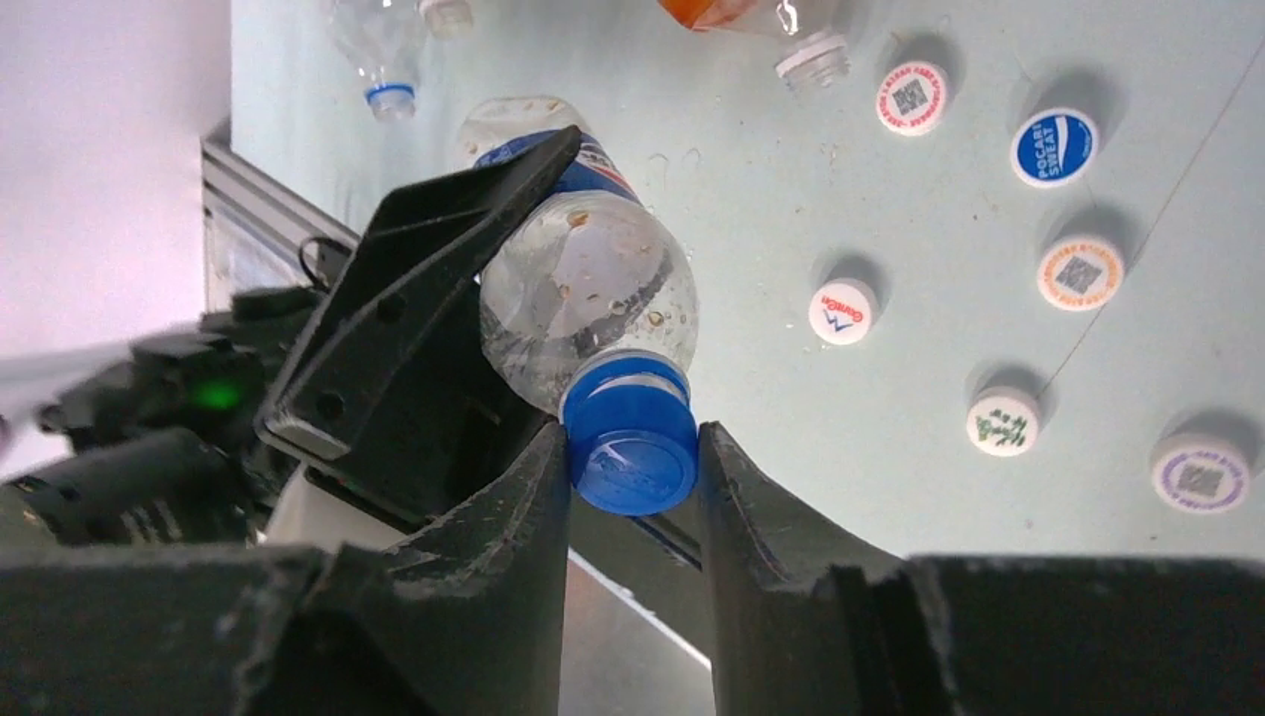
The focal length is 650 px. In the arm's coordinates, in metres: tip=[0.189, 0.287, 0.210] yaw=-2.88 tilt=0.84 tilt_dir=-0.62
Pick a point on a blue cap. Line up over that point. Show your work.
Blue cap: at (625, 403)
Where the gripper would land: (634, 435)
Error right in the picture ≈ 0.004 m
Error up in the picture ≈ 0.011 m
Picture right, in the arm's axes = (cos(yaw), sin(yaw)) = (cos(-2.88), sin(-2.88)) = (-0.966, -0.259)
Picture up, in the arm's axes = (-sin(yaw), cos(yaw)) = (0.259, -0.966)
Move = error right × picture right + error up × picture up = 0.004 × (-0.966, -0.259) + 0.011 × (0.259, -0.966) = (-0.001, -0.012) m
Goal = tip + move = (0.189, 0.287) + (-0.001, -0.012) = (0.188, 0.275) m
Length of the move = √((-0.001)² + (-0.012)²) = 0.012 m
Lined up before moving (within 0.02 m)? 0.012 < 0.02, so yes
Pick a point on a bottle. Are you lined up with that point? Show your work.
Bottle: at (587, 282)
Where the gripper would land: (634, 435)
Error right in the picture ≈ -0.029 m
Error up in the picture ≈ 0.031 m
Picture right, in the arm's axes = (cos(yaw), sin(yaw)) = (cos(-2.88), sin(-2.88)) = (-0.966, -0.259)
Picture up, in the arm's axes = (-sin(yaw), cos(yaw)) = (0.259, -0.966)
Move = error right × picture right + error up × picture up = -0.029 × (-0.966, -0.259) + 0.031 × (0.259, -0.966) = (0.036, -0.022) m
Goal = tip + move = (0.189, 0.287) + (0.036, -0.022) = (0.225, 0.265) m
Length of the move = √(0.036² + (-0.022)²) = 0.042 m
Lined up (within 0.02 m)? 0.042 ≥ 0.02, so no
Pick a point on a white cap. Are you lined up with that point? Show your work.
White cap: at (1082, 264)
Where the gripper would land: (634, 435)
Error right in the picture ≈ 0.078 m
Error up in the picture ≈ 0.024 m
Picture right, in the arm's axes = (cos(yaw), sin(yaw)) = (cos(-2.88), sin(-2.88)) = (-0.966, -0.259)
Picture up, in the arm's axes = (-sin(yaw), cos(yaw)) = (0.259, -0.966)
Move = error right × picture right + error up × picture up = 0.078 × (-0.966, -0.259) + 0.024 × (0.259, -0.966) = (-0.069, -0.043) m
Goal = tip + move = (0.189, 0.287) + (-0.069, -0.043) = (0.120, 0.244) m
Length of the move = √((-0.069)² + (-0.043)²) = 0.081 m
Lined up (within 0.02 m)? 0.081 ≥ 0.02, so no
